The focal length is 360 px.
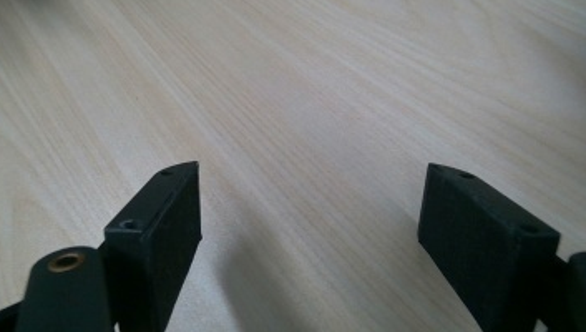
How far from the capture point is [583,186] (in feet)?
0.363

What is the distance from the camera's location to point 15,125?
147 mm

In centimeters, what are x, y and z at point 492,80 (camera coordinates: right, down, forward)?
(7.1, -3.0, 13.1)

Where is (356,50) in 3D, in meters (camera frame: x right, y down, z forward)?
(0.025, -0.046, 0.145)

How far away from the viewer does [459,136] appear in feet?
0.402

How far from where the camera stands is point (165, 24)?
0.165m

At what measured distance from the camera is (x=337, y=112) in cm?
13.3

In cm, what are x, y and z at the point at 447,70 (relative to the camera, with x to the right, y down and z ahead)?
(5.7, -3.5, 13.5)

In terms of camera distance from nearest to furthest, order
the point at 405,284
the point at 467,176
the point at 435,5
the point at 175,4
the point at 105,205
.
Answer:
the point at 467,176 < the point at 405,284 < the point at 105,205 < the point at 435,5 < the point at 175,4

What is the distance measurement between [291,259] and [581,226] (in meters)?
0.083

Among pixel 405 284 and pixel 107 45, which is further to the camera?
pixel 107 45

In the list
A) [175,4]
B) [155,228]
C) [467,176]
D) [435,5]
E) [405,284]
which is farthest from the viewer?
[175,4]

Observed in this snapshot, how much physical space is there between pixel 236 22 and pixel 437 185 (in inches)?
4.61

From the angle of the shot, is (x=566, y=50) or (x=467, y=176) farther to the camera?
(x=566, y=50)

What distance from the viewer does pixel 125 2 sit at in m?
0.176

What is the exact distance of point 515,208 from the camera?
71 mm

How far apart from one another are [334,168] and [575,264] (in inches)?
2.78

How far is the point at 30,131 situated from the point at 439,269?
163 mm

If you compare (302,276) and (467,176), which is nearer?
(467,176)

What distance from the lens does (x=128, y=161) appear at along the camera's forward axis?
13.3 cm

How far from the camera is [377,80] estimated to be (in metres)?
0.137

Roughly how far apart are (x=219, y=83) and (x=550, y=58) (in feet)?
0.402

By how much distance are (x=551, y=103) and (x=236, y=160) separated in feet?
0.357
